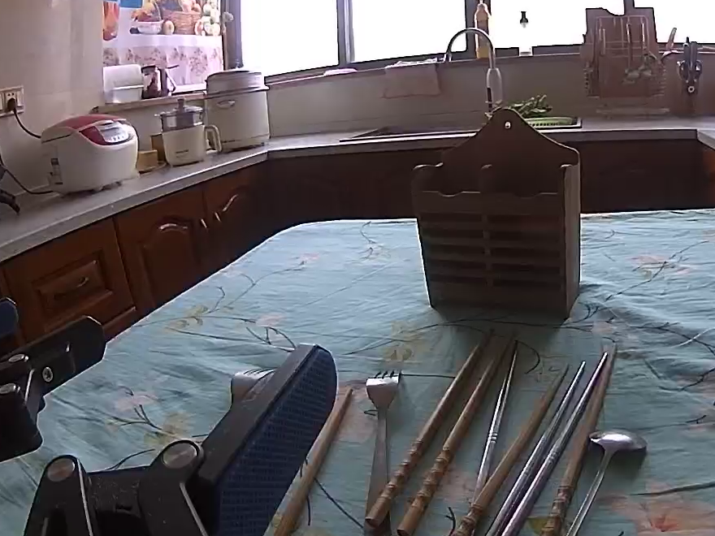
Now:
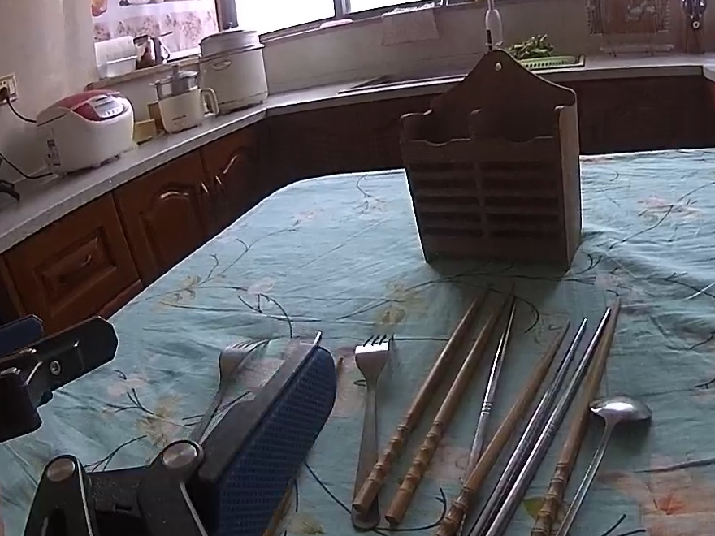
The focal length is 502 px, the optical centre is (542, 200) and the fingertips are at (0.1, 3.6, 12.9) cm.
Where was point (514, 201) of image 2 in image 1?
[518, 252]
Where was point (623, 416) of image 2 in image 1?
[620, 445]
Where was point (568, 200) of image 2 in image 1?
[569, 253]
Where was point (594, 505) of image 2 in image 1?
[594, 523]
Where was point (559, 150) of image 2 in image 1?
[563, 206]
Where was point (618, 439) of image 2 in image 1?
[615, 467]
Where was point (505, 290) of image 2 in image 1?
[507, 335]
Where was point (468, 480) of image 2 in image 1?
[476, 500]
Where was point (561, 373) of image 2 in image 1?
[562, 408]
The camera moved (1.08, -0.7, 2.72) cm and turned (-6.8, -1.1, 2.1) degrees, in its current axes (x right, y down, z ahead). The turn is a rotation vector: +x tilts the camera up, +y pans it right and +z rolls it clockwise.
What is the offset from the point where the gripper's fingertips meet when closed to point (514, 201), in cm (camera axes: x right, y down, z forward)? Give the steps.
Match in image 1: (518, 252)
Lens distortion: small
Without the rotation = (518, 252) rotated by (6.8, 1.1, -2.1) degrees = (529, 193)
Shift in x = 529 - 514 = 15 px
Pixels from centre = 529 - 542 = -13 px
Depth = (focal length × move right - pixels from centre × move ahead) / shift = (502 × 1.08 - (-13) × 2.72) / 15 = (542.16 - (-35.36)) / 15 = 577.52 / 15 = 38.5 cm
Right of the camera = (x - centre x) × depth / focal length = (514 - 542) × 38.5 / 502 = -2.1 cm
Down from the camera = (y - centre y) × depth / focal length = (201 - 200) × 38.5 / 502 = 0.1 cm
Offset = (right, down, depth) - fingertips = (-2.1, 0.1, 38.5) - (0.1, 3.6, 12.9) = (-2.2, -3.5, 25.6) cm
Between the fingers? no
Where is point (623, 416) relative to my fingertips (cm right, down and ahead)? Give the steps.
Match in image 1: (620, 445)
Lens distortion: too large to triangulate
Depth by eye ≈ 23.4 cm
Right of the camera ≈ 4.1 cm
Down from the camera ≈ 10.9 cm
Offset = (right, down, depth) - fingertips = (4.1, 10.9, 23.4) - (0.1, 3.6, 12.9) = (4.0, 7.3, 10.5) cm
Between the fingers? no
